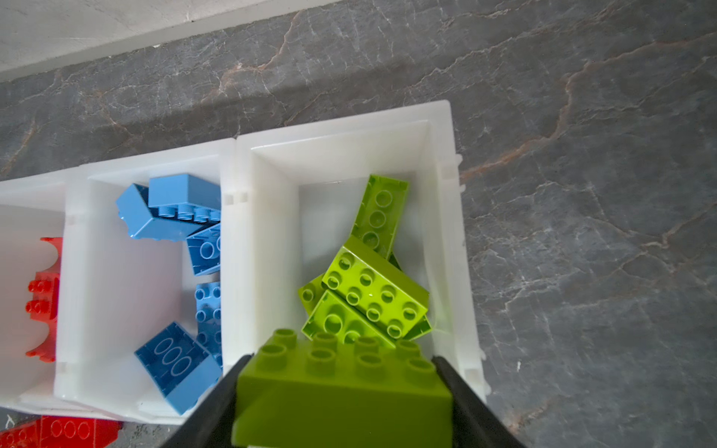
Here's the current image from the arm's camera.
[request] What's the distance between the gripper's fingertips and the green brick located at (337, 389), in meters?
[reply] 0.03 meters
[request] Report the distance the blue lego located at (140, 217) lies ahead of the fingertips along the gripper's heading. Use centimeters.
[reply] 10 centimeters
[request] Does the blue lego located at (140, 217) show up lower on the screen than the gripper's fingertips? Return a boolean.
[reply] false
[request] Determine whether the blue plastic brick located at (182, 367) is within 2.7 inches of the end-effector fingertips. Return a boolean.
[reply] false
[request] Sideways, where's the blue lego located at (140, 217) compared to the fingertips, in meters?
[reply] left: 0.14 meters
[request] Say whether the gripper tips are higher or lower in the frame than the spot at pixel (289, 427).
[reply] higher
